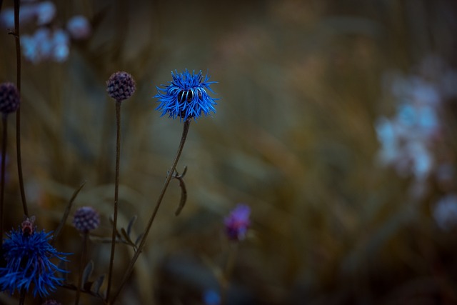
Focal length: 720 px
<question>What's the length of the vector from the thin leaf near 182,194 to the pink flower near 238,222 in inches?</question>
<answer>4.6</answer>
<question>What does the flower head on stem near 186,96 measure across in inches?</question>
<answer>1.5</answer>
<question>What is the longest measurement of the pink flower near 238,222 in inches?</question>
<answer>1.2</answer>
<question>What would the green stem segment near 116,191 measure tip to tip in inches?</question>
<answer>5.1</answer>
